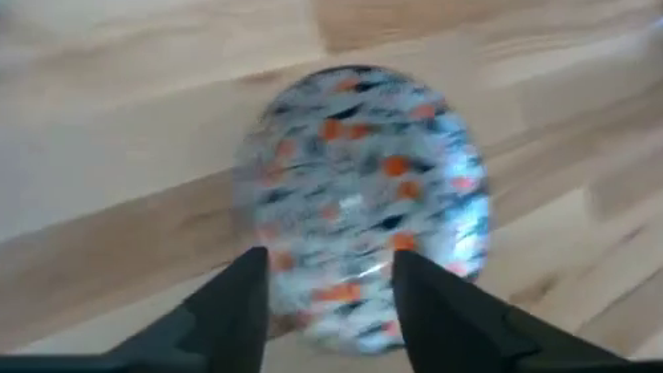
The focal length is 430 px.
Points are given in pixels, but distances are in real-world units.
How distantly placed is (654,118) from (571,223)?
0.464ft

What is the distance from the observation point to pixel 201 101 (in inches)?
8.33

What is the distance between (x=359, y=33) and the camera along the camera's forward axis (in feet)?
0.848

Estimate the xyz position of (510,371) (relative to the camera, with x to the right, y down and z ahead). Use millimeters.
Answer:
(25, 26, 61)

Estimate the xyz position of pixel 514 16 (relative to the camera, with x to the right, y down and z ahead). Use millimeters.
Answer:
(131, -122, 320)

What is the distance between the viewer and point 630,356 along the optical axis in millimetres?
335

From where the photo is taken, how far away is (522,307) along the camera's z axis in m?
0.292

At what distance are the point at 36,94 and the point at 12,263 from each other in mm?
73

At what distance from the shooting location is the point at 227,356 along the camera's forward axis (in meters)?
0.062

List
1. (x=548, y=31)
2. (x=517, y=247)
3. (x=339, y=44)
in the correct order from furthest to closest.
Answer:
(x=548, y=31) → (x=517, y=247) → (x=339, y=44)

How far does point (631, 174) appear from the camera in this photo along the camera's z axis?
1.179ft

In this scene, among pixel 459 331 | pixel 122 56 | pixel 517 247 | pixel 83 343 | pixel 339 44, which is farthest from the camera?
pixel 517 247

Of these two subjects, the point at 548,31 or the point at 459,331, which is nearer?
the point at 459,331

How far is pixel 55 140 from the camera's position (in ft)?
0.591

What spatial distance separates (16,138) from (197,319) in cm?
16.3

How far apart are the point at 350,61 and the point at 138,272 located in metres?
0.162

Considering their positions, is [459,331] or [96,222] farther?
[96,222]

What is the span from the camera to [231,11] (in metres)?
0.224

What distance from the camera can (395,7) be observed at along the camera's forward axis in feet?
0.894

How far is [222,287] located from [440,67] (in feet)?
0.800

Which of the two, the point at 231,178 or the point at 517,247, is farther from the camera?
the point at 517,247

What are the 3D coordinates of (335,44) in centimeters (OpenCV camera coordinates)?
(0.2, -8.2, 25.0)

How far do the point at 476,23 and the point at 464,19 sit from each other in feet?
0.034
